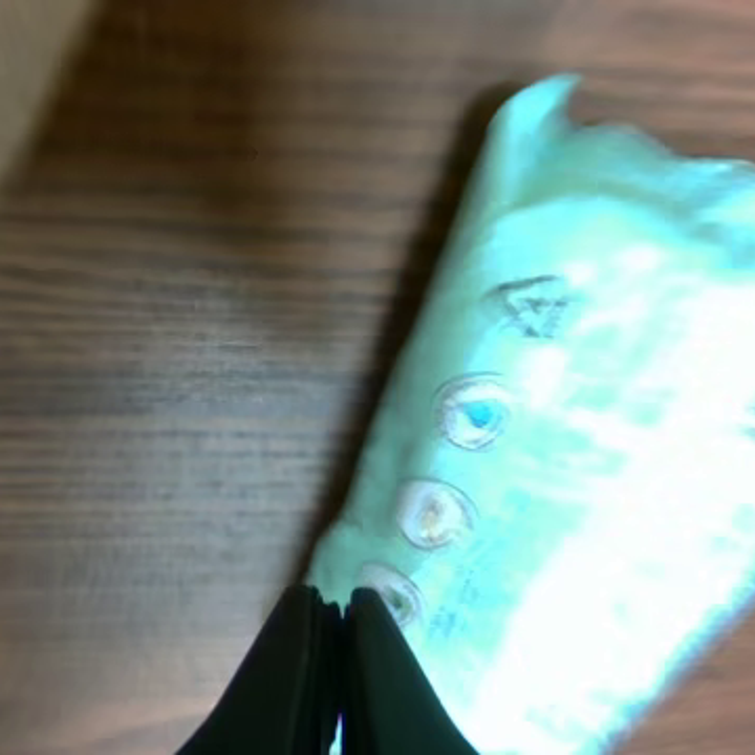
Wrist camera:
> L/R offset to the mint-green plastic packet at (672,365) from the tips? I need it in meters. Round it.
0.05 m right
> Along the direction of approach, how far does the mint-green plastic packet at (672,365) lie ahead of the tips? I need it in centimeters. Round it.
2 cm
